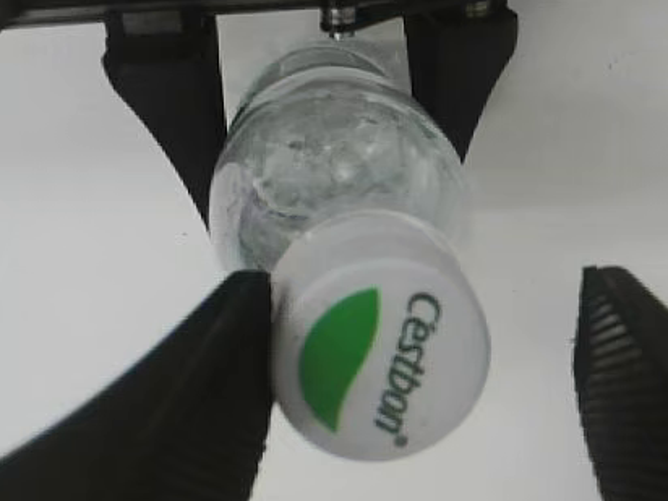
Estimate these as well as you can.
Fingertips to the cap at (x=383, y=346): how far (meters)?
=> ~0.013 m
